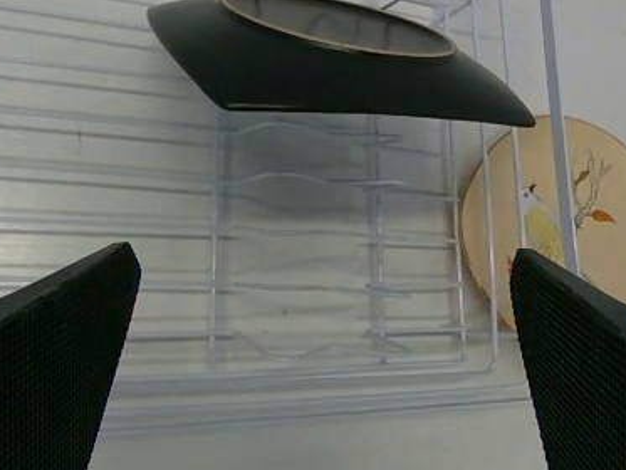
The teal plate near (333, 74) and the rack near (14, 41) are 8 inches apart.
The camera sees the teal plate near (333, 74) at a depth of 11 inches.
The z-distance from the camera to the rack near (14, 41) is 15 inches.
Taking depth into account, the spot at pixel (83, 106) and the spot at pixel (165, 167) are 2 inches apart.
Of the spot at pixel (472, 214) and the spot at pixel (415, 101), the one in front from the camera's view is the spot at pixel (415, 101).
